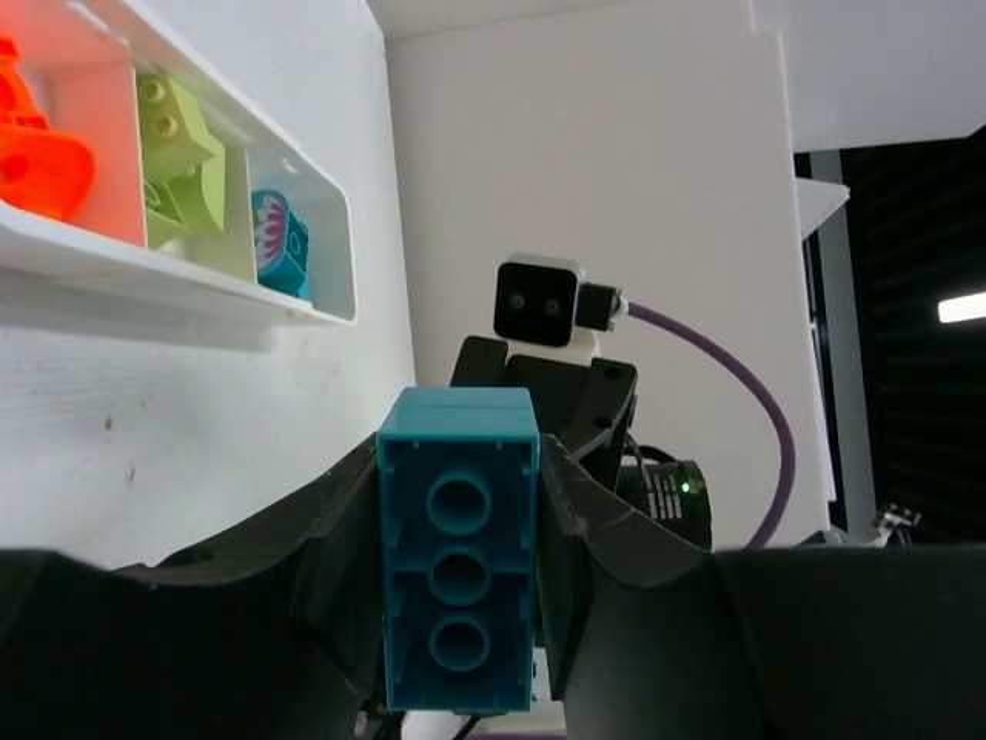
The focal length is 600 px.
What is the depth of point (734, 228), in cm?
81.3
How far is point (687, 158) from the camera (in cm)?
81.7
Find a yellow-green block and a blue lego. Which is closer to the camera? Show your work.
Yellow-green block: at (179, 142), depth ≈ 24.5 cm
Blue lego: at (456, 447), depth ≈ 11.8 cm
Comparison: 11.8 < 24.5
Closer: blue lego
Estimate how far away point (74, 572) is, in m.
0.037
